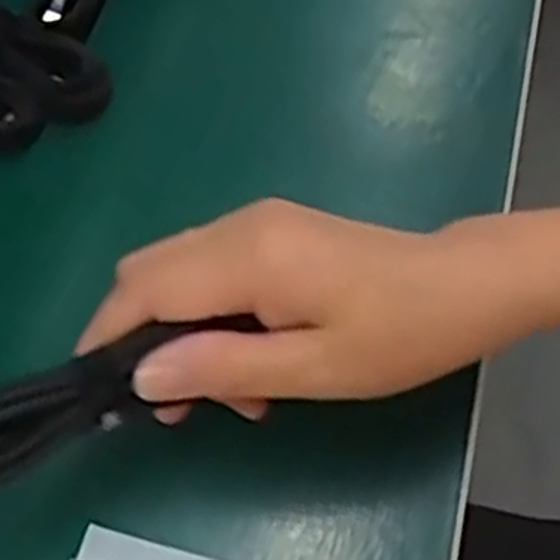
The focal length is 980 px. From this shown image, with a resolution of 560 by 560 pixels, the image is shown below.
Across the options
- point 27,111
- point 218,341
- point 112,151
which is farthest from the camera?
point 112,151

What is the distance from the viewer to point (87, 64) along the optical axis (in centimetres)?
42.6

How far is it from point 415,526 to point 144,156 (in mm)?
360

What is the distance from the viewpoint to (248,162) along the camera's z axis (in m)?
0.638

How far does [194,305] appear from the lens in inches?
12.12

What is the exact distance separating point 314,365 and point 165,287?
0.172ft

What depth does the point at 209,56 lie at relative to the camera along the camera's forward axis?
583mm

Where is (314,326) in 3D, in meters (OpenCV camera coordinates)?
(0.010, 0.014, 0.306)

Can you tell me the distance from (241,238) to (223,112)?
32.2cm

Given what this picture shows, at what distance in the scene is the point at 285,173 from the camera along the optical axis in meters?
0.637

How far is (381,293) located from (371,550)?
0.337 feet

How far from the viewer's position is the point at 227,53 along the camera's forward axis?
0.578 metres

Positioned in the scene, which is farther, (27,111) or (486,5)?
(486,5)

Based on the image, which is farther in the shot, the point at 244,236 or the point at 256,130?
the point at 256,130

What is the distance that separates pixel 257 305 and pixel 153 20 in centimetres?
32.1

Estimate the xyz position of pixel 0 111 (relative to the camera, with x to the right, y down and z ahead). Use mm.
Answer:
(-125, -75, 430)

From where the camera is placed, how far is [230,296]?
304mm

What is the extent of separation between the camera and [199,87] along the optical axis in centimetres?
60.3

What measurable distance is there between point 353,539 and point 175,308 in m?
0.112

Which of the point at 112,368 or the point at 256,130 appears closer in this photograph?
the point at 112,368

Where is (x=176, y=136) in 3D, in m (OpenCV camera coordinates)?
(-0.067, -0.093, 0.635)

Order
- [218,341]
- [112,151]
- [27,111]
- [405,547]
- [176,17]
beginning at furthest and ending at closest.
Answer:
1. [112,151]
2. [176,17]
3. [27,111]
4. [405,547]
5. [218,341]

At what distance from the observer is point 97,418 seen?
1.008 ft
